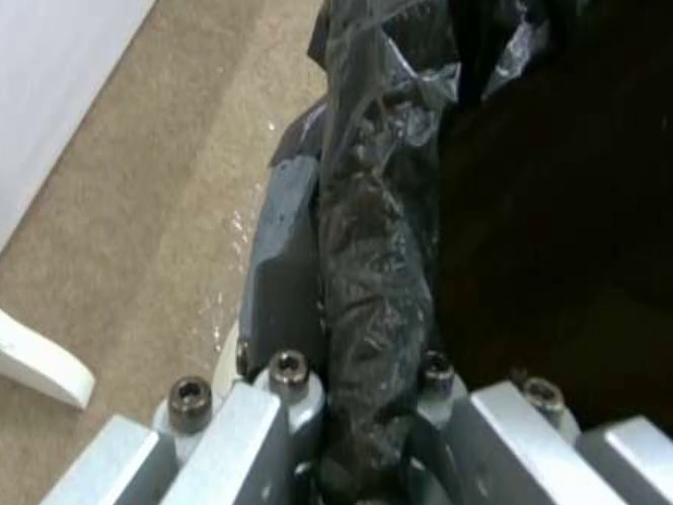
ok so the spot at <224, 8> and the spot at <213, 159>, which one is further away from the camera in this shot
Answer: spot at <224, 8>
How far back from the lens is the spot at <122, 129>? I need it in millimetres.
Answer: 603
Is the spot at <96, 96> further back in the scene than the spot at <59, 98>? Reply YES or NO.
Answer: YES.
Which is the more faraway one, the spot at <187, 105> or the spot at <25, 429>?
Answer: spot at <187, 105>
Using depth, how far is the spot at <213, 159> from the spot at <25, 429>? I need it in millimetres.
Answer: 314
